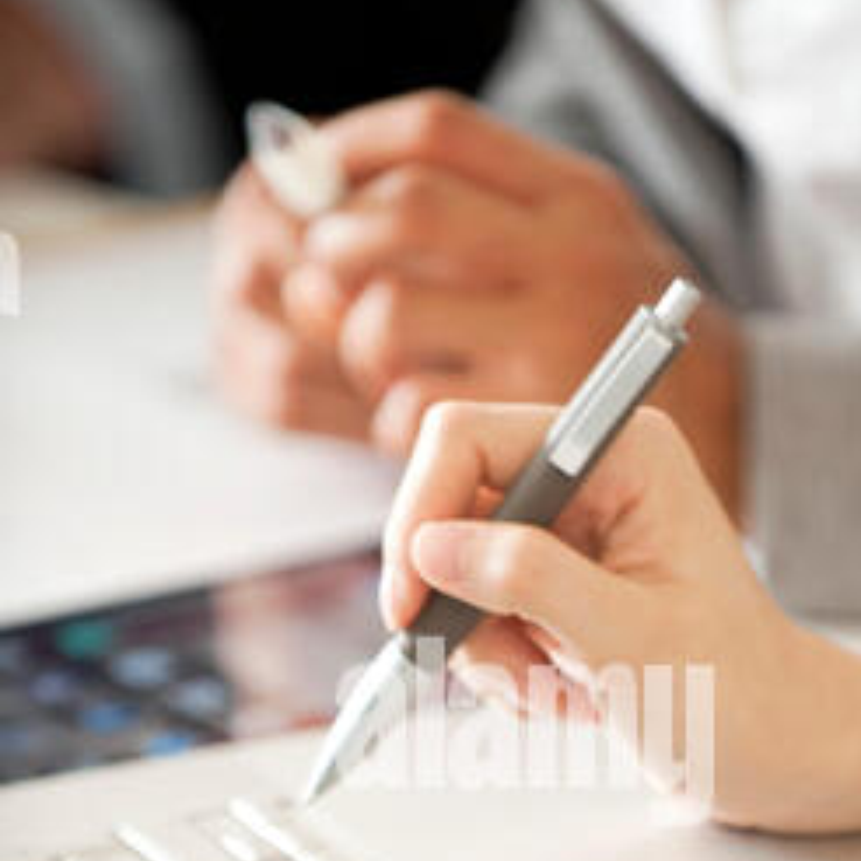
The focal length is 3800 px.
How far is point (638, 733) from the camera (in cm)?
89.1
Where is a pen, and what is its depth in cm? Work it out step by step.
Pixel: (519, 505)
Opposite edges: (302, 799), (694, 288)
Apparent span = √((694 − 302)² + (799 − 288)²) = 644 px
Actual span ≈ 14.8 cm
Distance = focal length × actual span ÷ apparent span = 3800 × 14.8 ÷ 644 = 87.3 cm
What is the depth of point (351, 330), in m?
1.206
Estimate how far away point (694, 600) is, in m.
0.883
